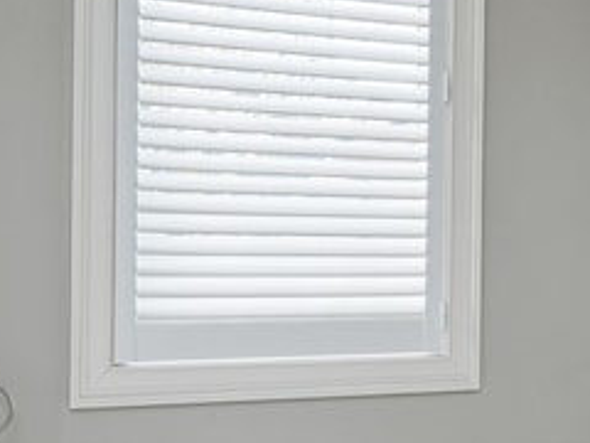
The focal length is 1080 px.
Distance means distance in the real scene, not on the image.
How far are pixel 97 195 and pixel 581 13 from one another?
1.27 m

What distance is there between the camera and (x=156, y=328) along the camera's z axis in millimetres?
2417

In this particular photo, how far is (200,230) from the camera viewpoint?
95.4 inches

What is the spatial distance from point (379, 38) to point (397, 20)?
2.4 inches

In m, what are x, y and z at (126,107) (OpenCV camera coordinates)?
(-0.35, -0.24, 2.39)

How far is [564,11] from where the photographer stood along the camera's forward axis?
2.67 meters

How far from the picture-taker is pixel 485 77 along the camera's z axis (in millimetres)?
2605

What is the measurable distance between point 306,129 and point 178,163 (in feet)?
0.97

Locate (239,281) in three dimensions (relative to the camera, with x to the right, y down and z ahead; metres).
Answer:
(-0.12, 0.13, 2.45)

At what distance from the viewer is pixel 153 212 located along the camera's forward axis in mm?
2408

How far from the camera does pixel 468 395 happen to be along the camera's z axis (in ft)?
8.51

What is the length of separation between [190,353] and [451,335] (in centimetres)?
62

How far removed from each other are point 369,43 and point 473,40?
0.85 ft

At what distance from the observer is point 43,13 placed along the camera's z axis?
2.35 metres

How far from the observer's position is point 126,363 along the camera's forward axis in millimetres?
2391

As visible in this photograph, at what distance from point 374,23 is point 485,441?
1.04 meters

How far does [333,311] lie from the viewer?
2.50 m

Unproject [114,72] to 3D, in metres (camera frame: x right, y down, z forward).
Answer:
(-0.37, -0.31, 2.38)
